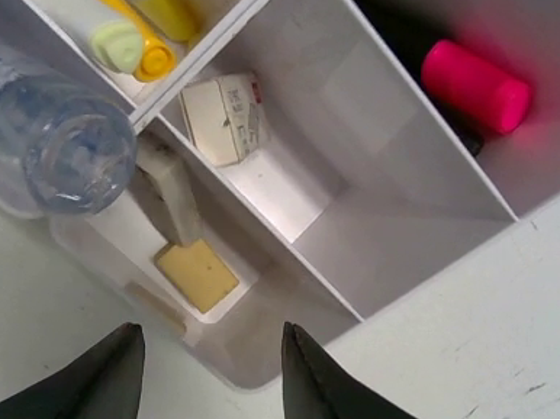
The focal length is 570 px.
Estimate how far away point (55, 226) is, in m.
0.182
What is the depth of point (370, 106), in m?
0.173
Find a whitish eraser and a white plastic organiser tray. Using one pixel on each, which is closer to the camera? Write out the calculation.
Whitish eraser: pixel (224, 112), depth ≈ 19.4 cm
White plastic organiser tray: pixel (361, 199), depth ≈ 24.6 cm
Comparison: 19.4 < 24.6
Answer: whitish eraser
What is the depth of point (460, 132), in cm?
20.2
